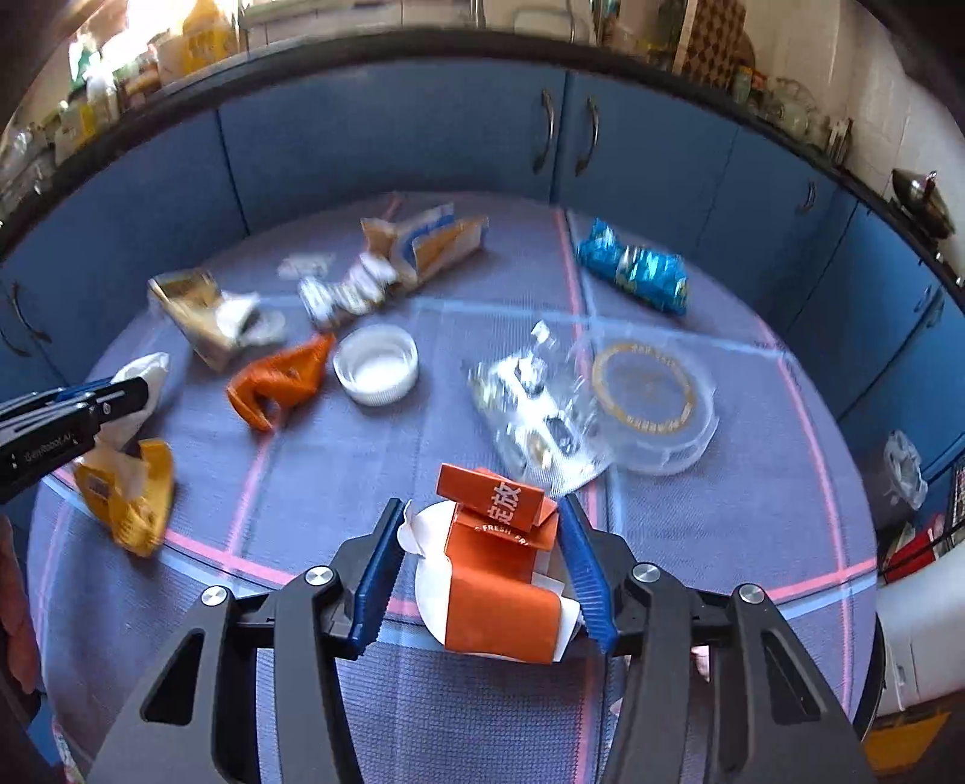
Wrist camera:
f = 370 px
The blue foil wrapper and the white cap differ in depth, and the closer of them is the white cap.
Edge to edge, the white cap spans 4.1 cm.
